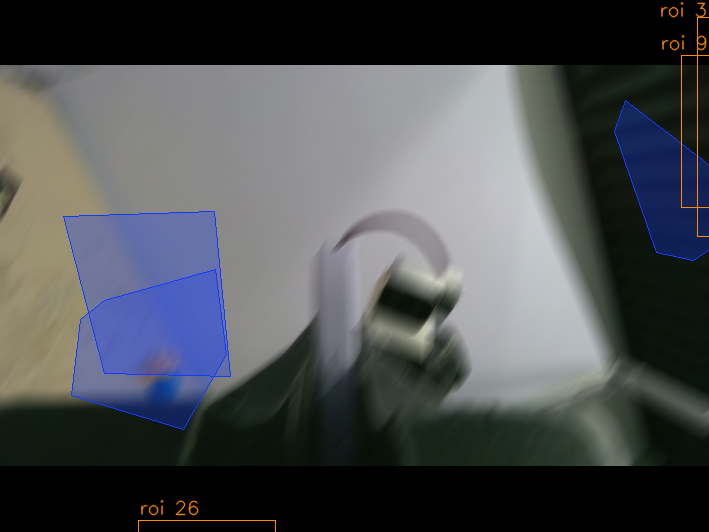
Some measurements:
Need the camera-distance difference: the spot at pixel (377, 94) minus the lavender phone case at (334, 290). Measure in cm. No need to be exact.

66 centimeters.

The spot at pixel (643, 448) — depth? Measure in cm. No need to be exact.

276 centimeters.

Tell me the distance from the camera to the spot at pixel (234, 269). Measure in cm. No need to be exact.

78 centimeters.

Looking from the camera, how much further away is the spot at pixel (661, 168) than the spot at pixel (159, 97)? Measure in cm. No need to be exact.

113 centimeters.

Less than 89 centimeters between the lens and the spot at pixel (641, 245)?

Nope.

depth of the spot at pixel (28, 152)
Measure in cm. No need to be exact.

56 centimeters.

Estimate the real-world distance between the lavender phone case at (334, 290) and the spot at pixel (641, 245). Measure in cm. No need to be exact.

265 centimeters.

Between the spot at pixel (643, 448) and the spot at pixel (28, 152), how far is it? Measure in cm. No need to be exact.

385 centimeters.

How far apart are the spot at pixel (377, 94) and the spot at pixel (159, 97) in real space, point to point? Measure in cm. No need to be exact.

44 centimeters.

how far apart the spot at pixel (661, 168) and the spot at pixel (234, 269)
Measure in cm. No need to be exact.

219 centimeters.

